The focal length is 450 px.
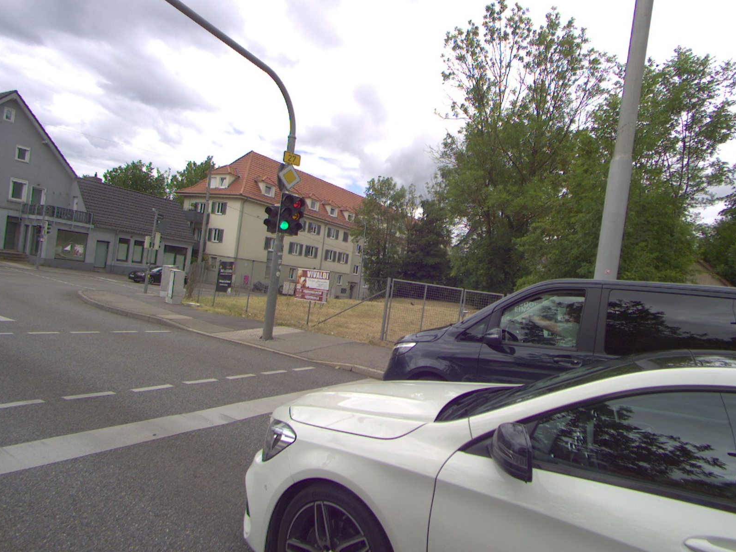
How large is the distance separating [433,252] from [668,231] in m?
33.3

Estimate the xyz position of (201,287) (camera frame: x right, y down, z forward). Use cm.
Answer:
(-615, 43, 1726)

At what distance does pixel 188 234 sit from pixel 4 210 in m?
13.2

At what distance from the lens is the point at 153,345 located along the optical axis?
28.5 ft

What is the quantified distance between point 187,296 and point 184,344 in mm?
10944

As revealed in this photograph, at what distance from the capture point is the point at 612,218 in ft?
27.0

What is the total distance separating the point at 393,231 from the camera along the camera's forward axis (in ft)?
139

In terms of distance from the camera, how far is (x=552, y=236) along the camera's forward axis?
40.6 ft

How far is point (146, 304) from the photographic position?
15.2 m

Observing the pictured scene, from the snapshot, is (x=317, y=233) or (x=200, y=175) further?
(x=200, y=175)

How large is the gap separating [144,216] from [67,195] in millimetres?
5722

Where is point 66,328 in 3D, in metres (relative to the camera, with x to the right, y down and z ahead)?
(-6.03, 1.02, 9.47)

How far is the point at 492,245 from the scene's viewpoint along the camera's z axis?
2548 centimetres

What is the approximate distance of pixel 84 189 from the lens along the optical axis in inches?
1527

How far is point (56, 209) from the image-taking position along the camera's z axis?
34655 millimetres

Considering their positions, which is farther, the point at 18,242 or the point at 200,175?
the point at 200,175

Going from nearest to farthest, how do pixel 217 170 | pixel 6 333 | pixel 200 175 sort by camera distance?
pixel 6 333 < pixel 217 170 < pixel 200 175

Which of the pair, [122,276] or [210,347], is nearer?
[210,347]

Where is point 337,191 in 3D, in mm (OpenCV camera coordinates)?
(-4405, -11929, 67297)

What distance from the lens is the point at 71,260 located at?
36.3m

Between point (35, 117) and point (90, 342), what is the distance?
36938mm

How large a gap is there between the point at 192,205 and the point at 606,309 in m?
52.9

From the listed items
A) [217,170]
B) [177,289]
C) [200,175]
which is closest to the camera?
[177,289]
